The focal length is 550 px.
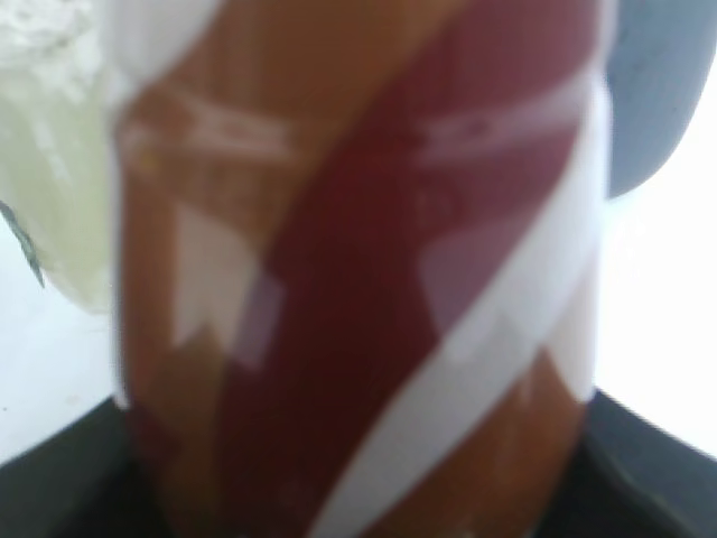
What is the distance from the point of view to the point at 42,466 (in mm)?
69

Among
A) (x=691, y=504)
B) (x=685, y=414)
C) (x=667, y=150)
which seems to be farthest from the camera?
(x=667, y=150)

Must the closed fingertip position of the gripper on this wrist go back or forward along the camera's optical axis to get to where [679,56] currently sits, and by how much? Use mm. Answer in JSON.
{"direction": "forward", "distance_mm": 31}

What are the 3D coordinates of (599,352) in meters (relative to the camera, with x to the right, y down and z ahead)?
(0.063, 0.028, 0.147)

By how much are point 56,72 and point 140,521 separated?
8.1 centimetres

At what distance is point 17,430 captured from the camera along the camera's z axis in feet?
0.42

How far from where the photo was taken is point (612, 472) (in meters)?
0.07

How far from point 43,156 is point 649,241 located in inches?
6.72

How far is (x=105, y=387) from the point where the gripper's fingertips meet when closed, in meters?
0.07

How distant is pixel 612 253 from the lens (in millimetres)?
173

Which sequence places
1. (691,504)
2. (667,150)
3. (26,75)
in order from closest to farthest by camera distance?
(691,504) → (26,75) → (667,150)

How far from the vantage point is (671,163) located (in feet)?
0.68

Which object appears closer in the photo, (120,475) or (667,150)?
(120,475)

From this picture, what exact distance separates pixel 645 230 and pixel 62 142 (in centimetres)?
16.9

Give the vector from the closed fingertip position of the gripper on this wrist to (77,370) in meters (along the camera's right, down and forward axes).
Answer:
(-0.071, 0.006, 0.020)

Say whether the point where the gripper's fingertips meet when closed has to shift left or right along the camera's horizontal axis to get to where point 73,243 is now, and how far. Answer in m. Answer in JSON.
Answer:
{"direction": "left", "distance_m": 0.067}

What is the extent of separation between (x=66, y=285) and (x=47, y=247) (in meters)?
0.01

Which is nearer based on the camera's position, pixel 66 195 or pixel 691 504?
pixel 691 504

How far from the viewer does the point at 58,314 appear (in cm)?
15.4

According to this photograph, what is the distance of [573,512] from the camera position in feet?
0.23

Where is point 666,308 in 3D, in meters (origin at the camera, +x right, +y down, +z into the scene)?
(0.087, 0.017, 0.158)

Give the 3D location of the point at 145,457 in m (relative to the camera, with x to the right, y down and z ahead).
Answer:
(-0.029, 0.028, 0.074)

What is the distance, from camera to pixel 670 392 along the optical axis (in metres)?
0.14

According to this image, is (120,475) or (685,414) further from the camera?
(685,414)

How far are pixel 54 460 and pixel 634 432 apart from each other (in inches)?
3.03

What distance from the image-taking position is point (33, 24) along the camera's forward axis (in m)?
0.10
